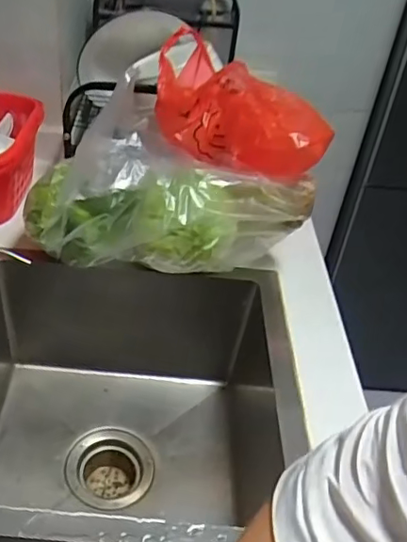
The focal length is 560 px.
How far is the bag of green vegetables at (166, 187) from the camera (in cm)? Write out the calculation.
Edge pixels: (96, 117), (291, 233)
True size ≈ 26.1 cm
Size in pixels = sqrt((291 - 96)^2 + (233 - 117)^2) = 227 px
Depth = focal length * true size / size in pixels = 560 * 26.1 / 227 = 64.4 cm
